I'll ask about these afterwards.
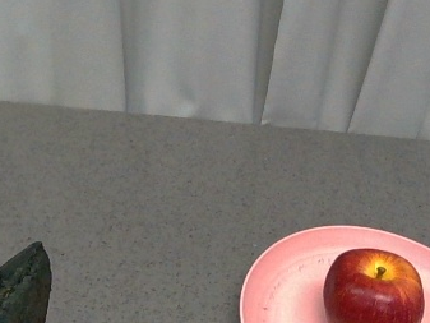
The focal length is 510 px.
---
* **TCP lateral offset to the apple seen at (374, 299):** 11.2 centimetres right
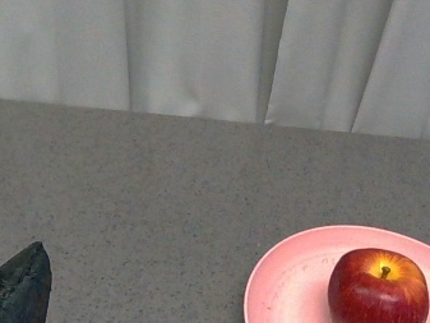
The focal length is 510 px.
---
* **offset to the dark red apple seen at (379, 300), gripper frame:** 11.5 centimetres right; 20.7 centimetres down; 19.9 centimetres forward
